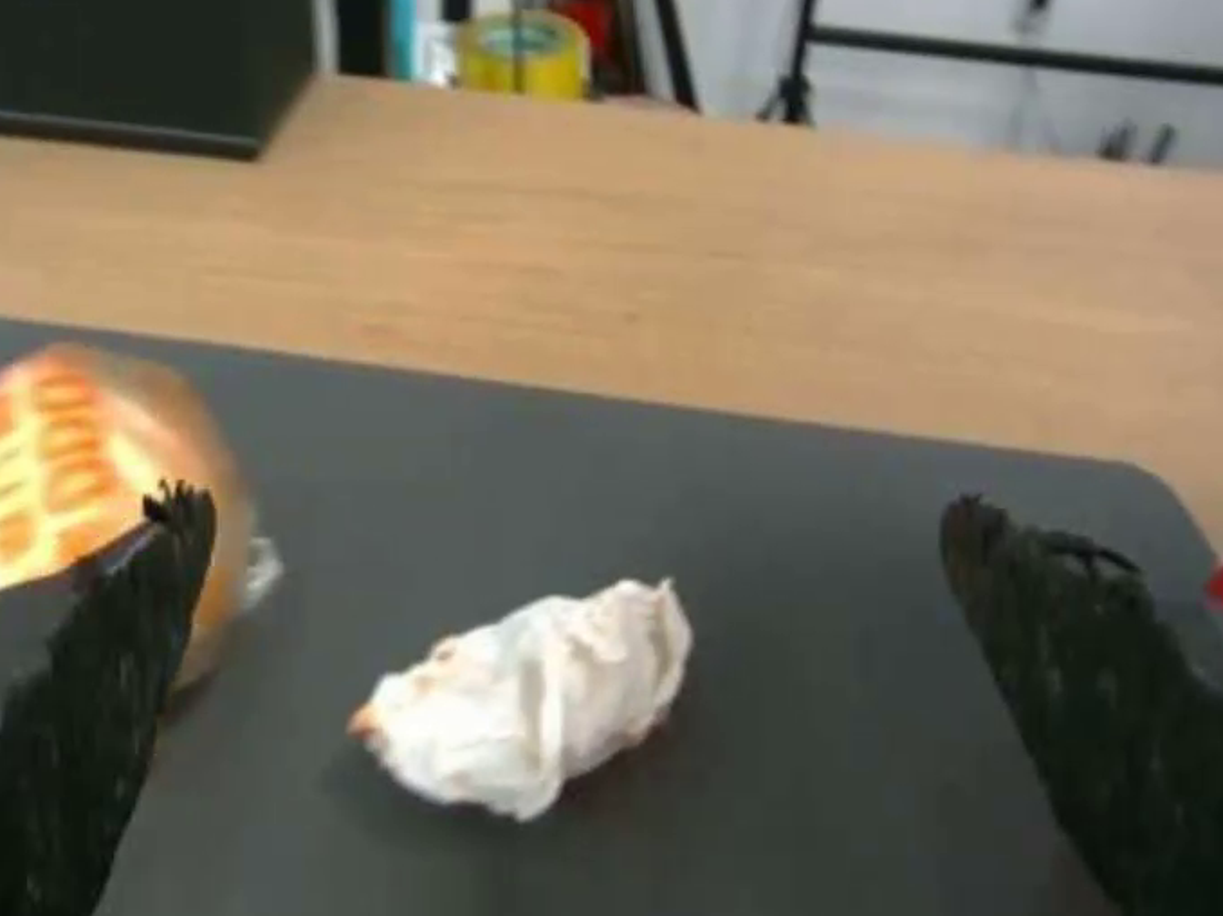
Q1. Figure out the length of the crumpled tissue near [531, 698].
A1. The object referred to as the crumpled tissue near [531, 698] is roughly 8 centimeters long.

